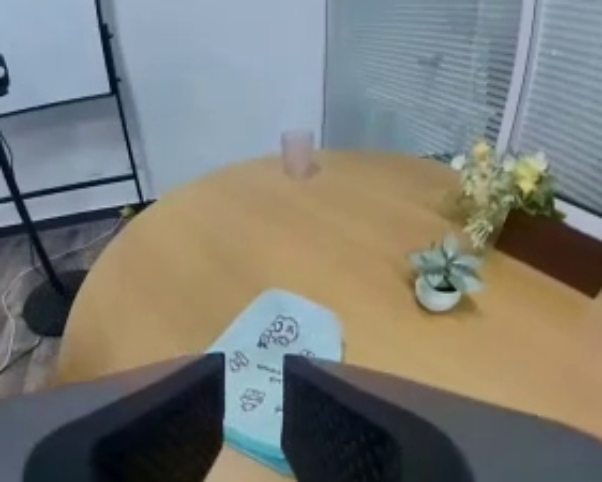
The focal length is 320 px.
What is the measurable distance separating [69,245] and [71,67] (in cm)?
112.4

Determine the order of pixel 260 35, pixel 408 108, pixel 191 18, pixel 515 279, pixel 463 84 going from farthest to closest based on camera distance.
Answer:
pixel 260 35, pixel 191 18, pixel 408 108, pixel 463 84, pixel 515 279

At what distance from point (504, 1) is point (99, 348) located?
1.179 m

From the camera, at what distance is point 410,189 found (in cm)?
77.7

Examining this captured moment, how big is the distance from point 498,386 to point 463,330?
3.64 inches

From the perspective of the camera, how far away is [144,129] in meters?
1.652

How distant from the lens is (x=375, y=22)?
1.186m

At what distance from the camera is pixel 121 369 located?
36.6 centimetres

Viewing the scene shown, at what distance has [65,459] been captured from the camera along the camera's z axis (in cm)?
4.7

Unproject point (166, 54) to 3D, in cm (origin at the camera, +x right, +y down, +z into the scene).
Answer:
(-70.7, -99.1, 146.0)

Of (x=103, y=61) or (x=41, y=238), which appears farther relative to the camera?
(x=41, y=238)

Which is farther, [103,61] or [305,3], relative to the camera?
[305,3]

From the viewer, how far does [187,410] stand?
0.087 m

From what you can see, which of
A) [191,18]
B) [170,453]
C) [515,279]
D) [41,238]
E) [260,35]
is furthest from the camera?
[41,238]

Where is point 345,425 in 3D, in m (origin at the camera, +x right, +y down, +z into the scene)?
(0.013, 0.050, 0.083)

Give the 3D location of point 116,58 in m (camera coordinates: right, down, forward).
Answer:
(-0.964, -0.957, 1.383)

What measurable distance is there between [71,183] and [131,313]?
5.474ft

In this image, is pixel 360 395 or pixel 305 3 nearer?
pixel 360 395

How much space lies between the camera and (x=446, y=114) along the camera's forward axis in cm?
101.4

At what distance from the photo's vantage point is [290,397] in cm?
10.8

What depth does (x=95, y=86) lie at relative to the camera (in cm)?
126.6

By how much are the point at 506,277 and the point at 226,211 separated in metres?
0.556

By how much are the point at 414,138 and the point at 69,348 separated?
124.4cm
